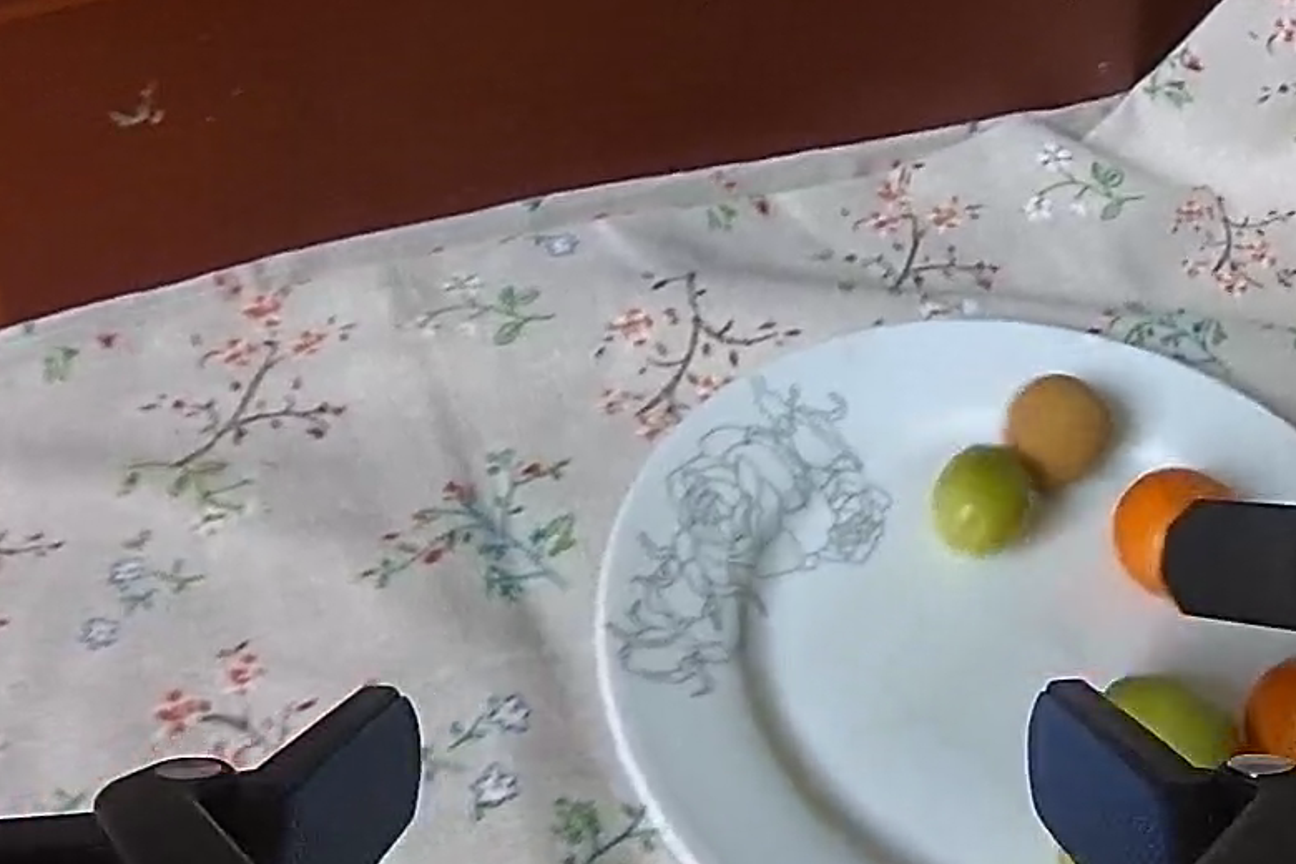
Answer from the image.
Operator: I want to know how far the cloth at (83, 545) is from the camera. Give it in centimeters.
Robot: 28.1 cm
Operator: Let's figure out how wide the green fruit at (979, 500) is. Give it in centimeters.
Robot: 2.6 cm
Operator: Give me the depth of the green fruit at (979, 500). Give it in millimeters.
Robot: 294 mm
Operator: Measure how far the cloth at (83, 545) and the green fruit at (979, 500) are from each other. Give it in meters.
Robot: 0.223 m
